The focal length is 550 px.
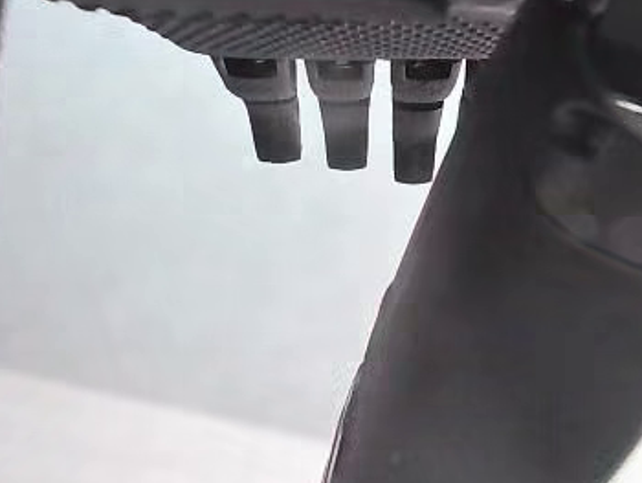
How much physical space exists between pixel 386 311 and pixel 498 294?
2.4cm

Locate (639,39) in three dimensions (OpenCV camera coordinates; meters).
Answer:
(0.029, -0.019, 0.046)

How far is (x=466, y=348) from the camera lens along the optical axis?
0.236ft

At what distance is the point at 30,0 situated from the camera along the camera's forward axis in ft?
3.89

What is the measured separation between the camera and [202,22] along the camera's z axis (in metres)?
0.08

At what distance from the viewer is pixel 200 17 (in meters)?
0.07

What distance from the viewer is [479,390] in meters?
0.07

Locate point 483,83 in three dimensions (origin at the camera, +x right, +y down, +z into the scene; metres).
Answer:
(0.019, -0.018, 0.060)

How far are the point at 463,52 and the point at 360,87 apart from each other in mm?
53

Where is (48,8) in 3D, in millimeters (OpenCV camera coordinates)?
(-533, -468, 1180)

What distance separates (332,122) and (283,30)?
2.92 inches

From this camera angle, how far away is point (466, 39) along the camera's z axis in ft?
0.27

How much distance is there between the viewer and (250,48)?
0.322 feet

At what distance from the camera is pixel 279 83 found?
15.1cm

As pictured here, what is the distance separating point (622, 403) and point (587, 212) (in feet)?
0.11

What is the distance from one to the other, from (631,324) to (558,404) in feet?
0.06

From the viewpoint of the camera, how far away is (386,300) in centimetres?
8.7
